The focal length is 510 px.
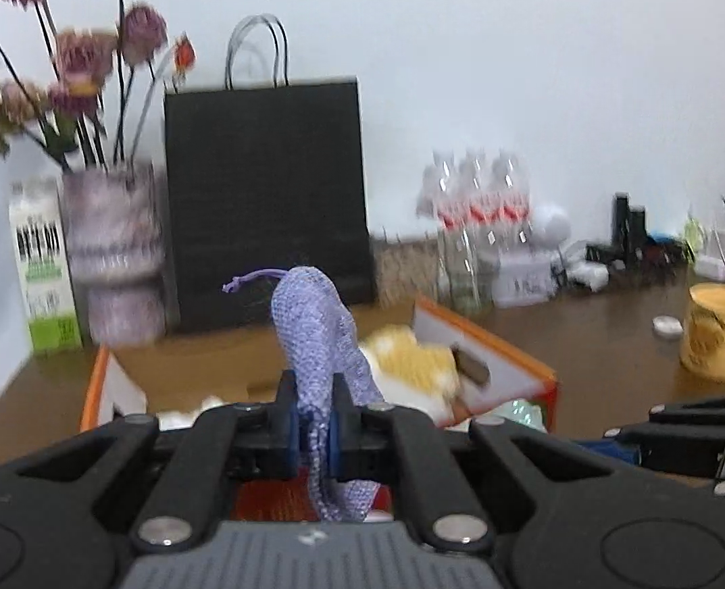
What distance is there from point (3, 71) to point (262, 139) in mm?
431

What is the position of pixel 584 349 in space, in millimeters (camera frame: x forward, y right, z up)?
(559, 264, -68)

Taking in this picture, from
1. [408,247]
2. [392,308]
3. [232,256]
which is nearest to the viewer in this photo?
[392,308]

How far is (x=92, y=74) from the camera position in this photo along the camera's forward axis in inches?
17.34

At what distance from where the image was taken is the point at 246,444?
0.316ft

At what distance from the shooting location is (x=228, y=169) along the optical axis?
1.963 feet

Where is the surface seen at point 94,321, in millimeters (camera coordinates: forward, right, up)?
(612, -359, -42)

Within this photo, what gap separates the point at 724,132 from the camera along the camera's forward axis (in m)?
0.972

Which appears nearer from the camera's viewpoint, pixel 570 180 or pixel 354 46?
pixel 354 46

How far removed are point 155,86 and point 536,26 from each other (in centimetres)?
65.3

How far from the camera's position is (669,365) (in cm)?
49.3

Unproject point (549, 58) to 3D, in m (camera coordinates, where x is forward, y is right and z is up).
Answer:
(0.793, 0.346, 0.415)

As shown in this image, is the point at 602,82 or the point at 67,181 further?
the point at 602,82

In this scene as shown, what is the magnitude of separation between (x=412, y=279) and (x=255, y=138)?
28.9 cm

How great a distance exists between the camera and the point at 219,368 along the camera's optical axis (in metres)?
0.479

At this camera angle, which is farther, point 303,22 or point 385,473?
point 303,22

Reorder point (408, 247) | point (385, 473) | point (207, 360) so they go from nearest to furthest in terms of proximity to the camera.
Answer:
1. point (385, 473)
2. point (207, 360)
3. point (408, 247)

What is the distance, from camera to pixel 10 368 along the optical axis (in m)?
0.674

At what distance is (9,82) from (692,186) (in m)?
1.317

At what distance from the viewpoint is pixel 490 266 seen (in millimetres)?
724

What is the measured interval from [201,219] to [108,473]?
569 millimetres

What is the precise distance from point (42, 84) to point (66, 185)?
7.79 inches

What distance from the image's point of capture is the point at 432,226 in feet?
2.292
